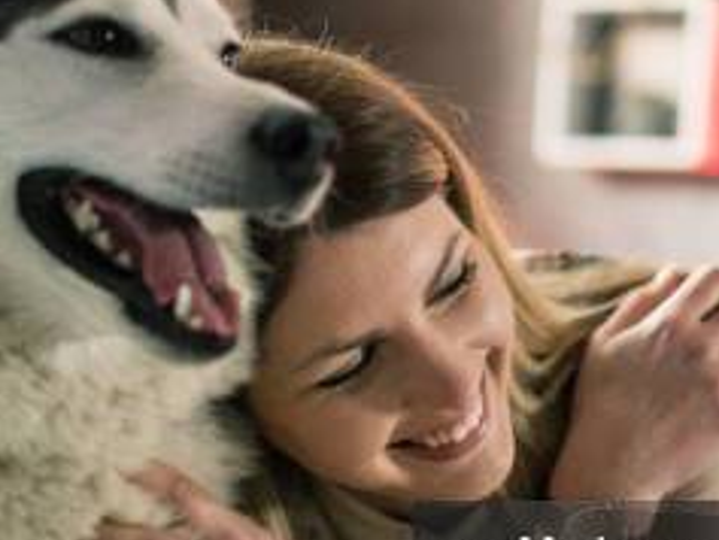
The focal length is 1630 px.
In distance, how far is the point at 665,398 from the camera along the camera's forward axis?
123 centimetres

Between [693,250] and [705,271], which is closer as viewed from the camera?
[705,271]

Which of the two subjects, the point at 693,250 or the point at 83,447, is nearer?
the point at 83,447

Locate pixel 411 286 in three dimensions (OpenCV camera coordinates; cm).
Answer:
(3, 1, 108)

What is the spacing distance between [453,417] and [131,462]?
0.24m

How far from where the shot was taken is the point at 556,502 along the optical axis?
1171 mm

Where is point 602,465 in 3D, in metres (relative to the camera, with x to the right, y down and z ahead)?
(0.18, 0.14, 1.19)

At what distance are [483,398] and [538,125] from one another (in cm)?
242

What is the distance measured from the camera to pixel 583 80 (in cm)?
342

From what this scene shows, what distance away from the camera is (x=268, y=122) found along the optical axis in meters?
0.89

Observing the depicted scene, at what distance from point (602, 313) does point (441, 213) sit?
30 centimetres

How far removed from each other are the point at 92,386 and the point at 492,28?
109 inches

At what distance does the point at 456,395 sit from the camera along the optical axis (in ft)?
3.52

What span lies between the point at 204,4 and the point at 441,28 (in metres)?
2.63

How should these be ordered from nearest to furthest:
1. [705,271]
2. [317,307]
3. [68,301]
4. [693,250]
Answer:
[68,301] → [317,307] → [705,271] → [693,250]

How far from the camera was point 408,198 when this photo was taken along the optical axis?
111cm

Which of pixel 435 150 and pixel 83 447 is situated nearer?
pixel 83 447

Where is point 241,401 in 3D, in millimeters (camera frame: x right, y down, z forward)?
(-80, 89, 1094)

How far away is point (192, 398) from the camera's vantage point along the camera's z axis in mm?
992

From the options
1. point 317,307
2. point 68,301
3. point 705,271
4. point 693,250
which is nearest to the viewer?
point 68,301

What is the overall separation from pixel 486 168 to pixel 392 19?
18.7 inches

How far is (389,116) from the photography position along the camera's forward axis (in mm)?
1145

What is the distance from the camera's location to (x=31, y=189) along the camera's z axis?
90 cm
